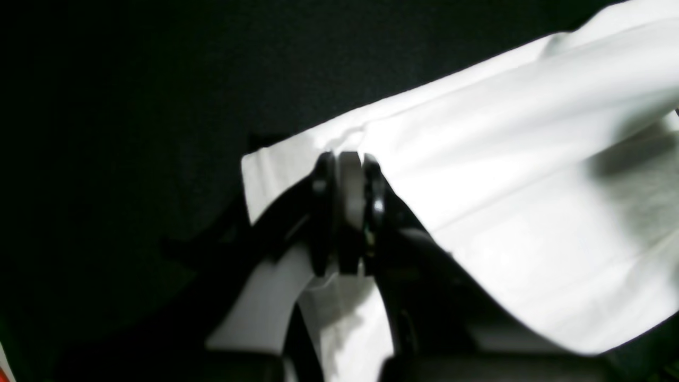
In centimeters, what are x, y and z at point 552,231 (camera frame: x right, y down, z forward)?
(12.0, 2.2, 16.6)

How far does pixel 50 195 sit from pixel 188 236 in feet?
0.368

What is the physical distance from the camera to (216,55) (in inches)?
7.27

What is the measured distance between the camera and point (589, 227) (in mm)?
163

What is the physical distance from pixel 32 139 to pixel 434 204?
28.7 centimetres

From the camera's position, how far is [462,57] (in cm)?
16.4

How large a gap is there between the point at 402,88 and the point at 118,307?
242 mm

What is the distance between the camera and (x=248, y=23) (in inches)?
7.12

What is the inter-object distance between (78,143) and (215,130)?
0.107 meters

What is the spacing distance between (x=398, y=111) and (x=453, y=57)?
0.044 meters

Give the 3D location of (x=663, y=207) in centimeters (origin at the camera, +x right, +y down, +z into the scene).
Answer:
(17.9, 0.7, 15.8)

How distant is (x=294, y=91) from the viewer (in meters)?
0.178

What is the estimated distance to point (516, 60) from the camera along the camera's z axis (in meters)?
0.159

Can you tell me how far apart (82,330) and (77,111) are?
0.157 m

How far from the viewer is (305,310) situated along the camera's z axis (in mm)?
180

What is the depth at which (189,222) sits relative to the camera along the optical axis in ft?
0.628

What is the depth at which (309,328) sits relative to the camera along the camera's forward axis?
0.592ft

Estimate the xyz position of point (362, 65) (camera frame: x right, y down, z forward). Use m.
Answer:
(0.010, -0.077, 0.172)
